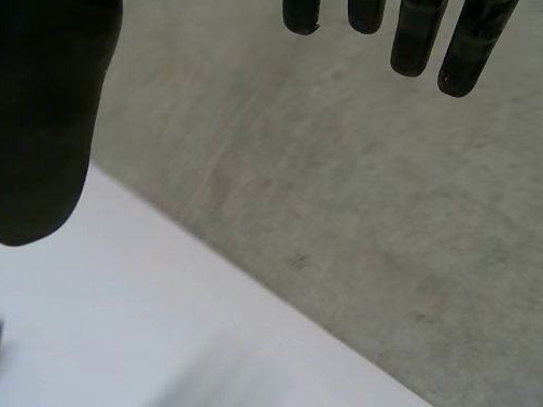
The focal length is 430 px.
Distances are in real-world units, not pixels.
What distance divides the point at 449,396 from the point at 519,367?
111 millimetres

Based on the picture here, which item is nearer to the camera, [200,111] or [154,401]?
[154,401]

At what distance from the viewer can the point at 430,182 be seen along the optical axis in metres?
0.614

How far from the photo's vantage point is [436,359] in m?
0.649

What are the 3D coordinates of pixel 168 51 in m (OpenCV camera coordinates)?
(-0.173, -0.257, 0.705)

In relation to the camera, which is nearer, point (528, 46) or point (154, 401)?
point (154, 401)

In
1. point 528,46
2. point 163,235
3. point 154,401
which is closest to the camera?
point 154,401

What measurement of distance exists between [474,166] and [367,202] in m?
0.160

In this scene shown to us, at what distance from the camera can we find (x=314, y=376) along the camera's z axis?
22.89 inches

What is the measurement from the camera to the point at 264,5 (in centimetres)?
64.8

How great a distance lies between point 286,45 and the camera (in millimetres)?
647

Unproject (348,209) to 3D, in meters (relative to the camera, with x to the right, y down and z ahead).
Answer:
(0.119, 0.009, 0.655)

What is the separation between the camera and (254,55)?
66.4cm

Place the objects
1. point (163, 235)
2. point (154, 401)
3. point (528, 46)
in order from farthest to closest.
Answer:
1. point (163, 235)
2. point (528, 46)
3. point (154, 401)

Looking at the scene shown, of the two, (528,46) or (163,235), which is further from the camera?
(163,235)

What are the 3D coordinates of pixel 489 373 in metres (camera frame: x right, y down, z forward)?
(0.323, 0.251, 0.629)

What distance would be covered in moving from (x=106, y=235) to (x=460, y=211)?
0.512 meters

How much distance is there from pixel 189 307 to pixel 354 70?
412 mm

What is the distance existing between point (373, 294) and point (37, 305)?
456 millimetres

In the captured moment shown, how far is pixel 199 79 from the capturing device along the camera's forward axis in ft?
2.285

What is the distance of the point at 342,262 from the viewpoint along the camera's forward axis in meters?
0.671

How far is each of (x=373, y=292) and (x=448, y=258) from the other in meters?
0.124

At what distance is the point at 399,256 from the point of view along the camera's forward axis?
0.643 metres
